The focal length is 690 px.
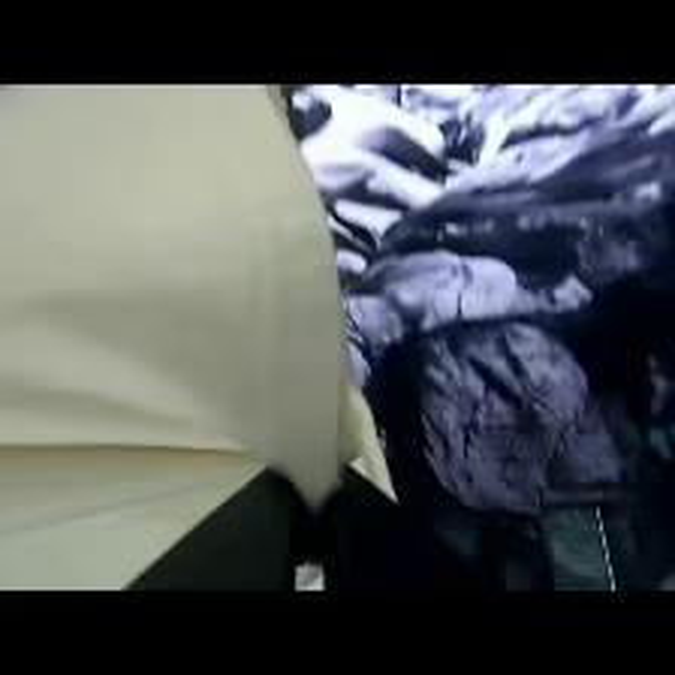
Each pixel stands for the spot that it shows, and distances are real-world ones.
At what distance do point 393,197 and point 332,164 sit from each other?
0.066ft

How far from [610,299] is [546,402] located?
0.127 ft

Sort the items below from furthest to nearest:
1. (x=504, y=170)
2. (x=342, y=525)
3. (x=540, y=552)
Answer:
1. (x=540, y=552)
2. (x=504, y=170)
3. (x=342, y=525)

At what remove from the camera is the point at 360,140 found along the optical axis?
197mm

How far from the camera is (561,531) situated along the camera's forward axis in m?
0.248

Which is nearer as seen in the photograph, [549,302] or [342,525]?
[342,525]

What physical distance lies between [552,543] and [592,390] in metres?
0.065

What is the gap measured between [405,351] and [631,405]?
0.238 ft

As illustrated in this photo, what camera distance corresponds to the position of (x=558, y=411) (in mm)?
225

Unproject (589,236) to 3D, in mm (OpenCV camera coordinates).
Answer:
(84, -39, 197)

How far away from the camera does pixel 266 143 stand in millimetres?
203

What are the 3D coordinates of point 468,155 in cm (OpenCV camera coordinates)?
(4.9, -6.1, 19.3)

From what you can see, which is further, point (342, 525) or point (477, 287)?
point (477, 287)

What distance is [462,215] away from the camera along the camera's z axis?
7.91 inches

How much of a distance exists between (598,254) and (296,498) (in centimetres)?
12.2

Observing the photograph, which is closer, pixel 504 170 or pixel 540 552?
pixel 504 170

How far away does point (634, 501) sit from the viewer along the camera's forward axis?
235 millimetres

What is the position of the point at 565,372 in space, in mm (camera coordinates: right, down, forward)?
(85, -1, 218)

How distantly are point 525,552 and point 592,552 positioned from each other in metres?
0.023

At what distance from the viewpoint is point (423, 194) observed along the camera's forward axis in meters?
0.200

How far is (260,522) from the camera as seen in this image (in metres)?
0.120

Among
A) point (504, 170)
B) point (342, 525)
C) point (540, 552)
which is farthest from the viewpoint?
point (540, 552)

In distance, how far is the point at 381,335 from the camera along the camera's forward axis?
22.5 centimetres
